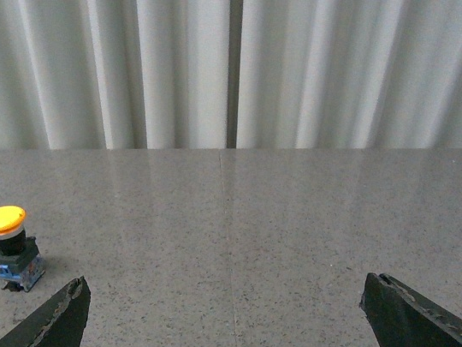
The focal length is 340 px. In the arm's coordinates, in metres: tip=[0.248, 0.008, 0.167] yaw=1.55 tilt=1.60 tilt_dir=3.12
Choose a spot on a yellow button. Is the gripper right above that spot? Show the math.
Yellow button: pixel (4, 218)
Going straight down, the gripper lands: below the image
Offset right in the image ≈ -0.173 m
Offset up in the image ≈ 0.176 m
Image right, in the arm's axes = (cos(yaw), sin(yaw)) = (cos(1.55), sin(1.55)) = (0.021, 1.000)
Image up, in the arm's axes = (-sin(yaw), cos(yaw)) = (-1.000, 0.021)
Move = offset right * image right + offset up * image up = -0.173 * (0.021, 1.000) + 0.176 * (-1.000, 0.021) = (-0.180, -0.169) m
Target = tip + move = (0.248, 0.008) + (-0.180, -0.169) = (0.068, -0.161) m
Distance to move = sqrt((-0.180)^2 + (-0.169)^2) = 0.247 m
Lined up (within 0.02 m)? 0.247 >= 0.02, so no
